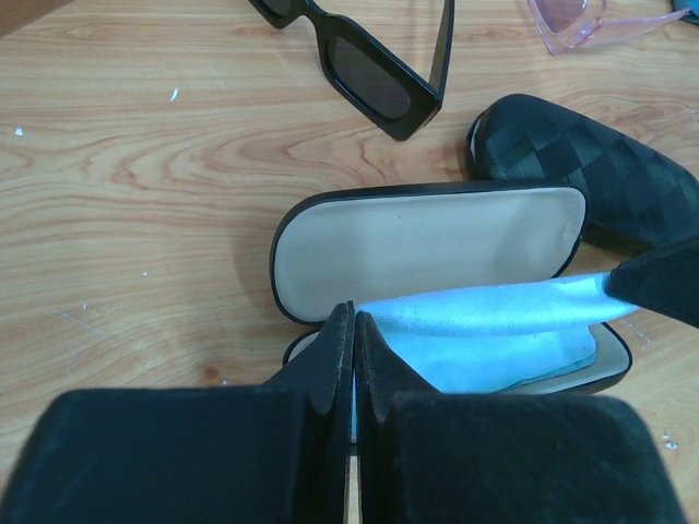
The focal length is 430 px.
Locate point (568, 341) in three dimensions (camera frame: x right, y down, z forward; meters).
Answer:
(0.095, 0.034, 0.190)

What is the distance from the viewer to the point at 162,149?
0.192 m

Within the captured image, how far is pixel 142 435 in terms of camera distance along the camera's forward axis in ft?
0.106

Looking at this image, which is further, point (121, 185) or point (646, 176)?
point (646, 176)

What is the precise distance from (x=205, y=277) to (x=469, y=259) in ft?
0.410

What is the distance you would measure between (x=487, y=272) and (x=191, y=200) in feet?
0.487

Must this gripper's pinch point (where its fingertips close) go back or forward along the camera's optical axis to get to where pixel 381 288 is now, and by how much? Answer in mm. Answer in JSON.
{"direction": "forward", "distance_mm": 52}

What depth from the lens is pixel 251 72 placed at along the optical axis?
215mm

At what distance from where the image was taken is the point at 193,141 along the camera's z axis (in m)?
0.198

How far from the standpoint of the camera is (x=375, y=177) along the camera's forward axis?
22.4cm

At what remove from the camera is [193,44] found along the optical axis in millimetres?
209

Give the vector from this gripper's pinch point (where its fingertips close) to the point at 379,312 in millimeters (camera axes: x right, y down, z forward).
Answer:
(9, -2, 2)

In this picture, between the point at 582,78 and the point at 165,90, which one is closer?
the point at 165,90

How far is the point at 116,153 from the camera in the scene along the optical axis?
18.6 cm

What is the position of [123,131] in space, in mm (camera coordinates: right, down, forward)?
(-104, -60, 189)

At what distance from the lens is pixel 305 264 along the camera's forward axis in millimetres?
173

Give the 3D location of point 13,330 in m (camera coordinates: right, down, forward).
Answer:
(-0.130, 0.024, 0.160)

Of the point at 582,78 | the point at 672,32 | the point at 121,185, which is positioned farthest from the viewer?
the point at 672,32

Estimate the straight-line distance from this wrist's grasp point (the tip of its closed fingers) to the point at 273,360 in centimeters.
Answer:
5.7

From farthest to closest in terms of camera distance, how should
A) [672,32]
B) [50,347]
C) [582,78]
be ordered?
[672,32]
[582,78]
[50,347]

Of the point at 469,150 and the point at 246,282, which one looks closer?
the point at 246,282

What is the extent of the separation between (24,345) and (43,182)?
0.217 feet

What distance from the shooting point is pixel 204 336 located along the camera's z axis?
18.0 cm

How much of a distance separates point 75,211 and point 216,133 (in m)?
0.070

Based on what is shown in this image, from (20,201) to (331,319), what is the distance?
0.140 m

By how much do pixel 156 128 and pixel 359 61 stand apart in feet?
0.326

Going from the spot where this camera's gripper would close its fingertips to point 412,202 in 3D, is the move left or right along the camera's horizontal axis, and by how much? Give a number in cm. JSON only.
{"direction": "right", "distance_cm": 2.4}
